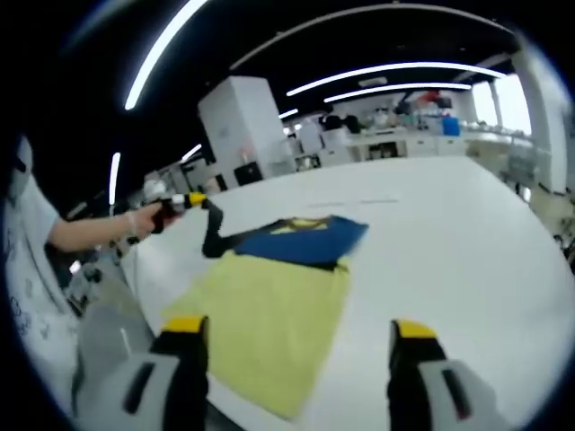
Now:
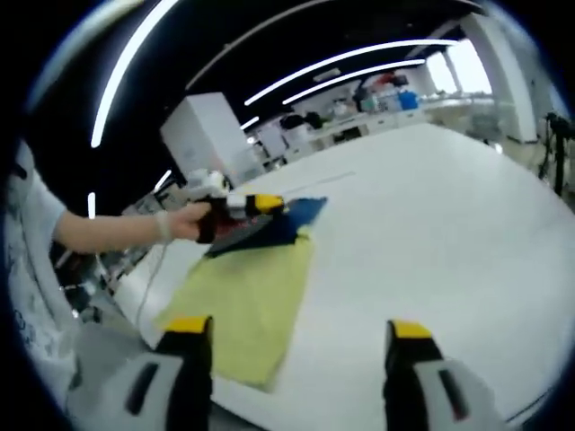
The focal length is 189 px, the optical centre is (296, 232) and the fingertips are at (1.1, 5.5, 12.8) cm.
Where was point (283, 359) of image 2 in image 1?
[311, 395]
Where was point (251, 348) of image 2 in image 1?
[278, 377]
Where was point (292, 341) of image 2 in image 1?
[321, 378]
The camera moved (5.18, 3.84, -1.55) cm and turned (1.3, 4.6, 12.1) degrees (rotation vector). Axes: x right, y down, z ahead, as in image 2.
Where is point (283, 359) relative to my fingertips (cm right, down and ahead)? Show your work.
Same point in image 1: (311, 395)
Lens distortion: too large to triangulate
Depth by eye ≈ 16.1 cm
Right of the camera ≈ -1.3 cm
Down from the camera ≈ 13.1 cm
Offset = (right, down, depth) − fingertips = (-1.3, 13.1, 16.1) − (1.1, 5.5, 12.8) = (-2.4, 7.6, 3.3) cm
Between the fingers? no
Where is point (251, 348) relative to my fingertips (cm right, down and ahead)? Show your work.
Same point in image 1: (278, 377)
Lens distortion: too large to triangulate
Depth by eye ≈ 18.6 cm
Right of the camera ≈ -5.3 cm
Down from the camera ≈ 13.6 cm
Offset = (right, down, depth) − fingertips = (-5.3, 13.6, 18.6) − (1.1, 5.5, 12.8) = (-6.4, 8.1, 5.8) cm
Between the fingers? no
